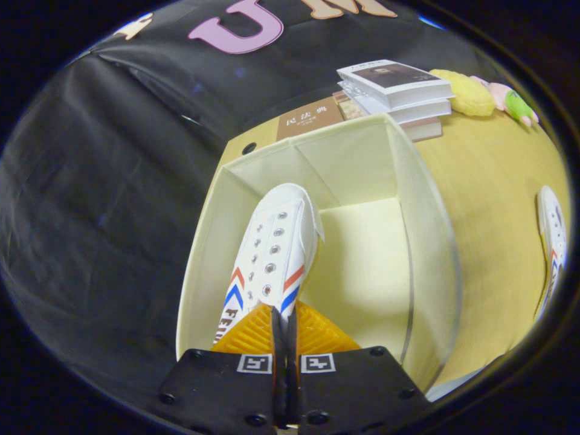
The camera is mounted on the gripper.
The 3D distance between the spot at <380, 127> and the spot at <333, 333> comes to 18.9 centimetres.
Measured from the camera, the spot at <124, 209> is 51.3 centimetres away.
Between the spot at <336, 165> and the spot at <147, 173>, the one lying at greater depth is the spot at <147, 173>.
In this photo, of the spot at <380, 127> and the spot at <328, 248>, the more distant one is the spot at <328, 248>.
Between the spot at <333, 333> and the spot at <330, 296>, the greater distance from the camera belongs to the spot at <330, 296>.
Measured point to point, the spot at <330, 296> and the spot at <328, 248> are 8.0 centimetres apart.
